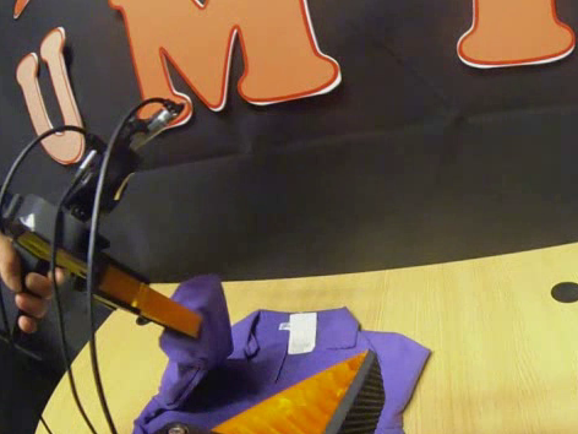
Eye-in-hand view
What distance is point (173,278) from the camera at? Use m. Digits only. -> 0.895
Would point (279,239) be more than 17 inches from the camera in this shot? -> Yes
